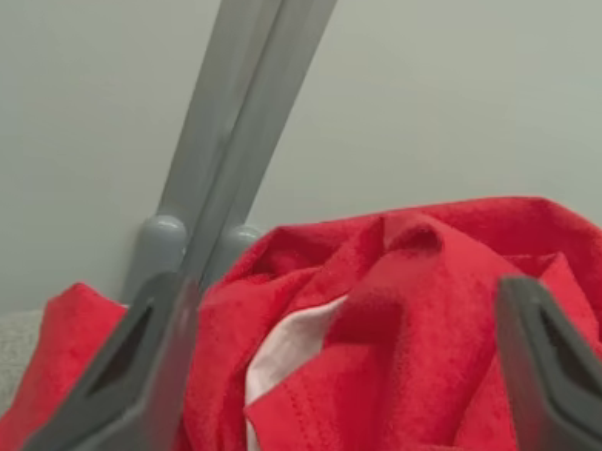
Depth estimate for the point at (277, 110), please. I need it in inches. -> 24.1 in
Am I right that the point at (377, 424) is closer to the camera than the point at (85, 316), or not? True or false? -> true
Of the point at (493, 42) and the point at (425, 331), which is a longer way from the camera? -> the point at (493, 42)
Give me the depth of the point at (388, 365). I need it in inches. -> 8.2 in
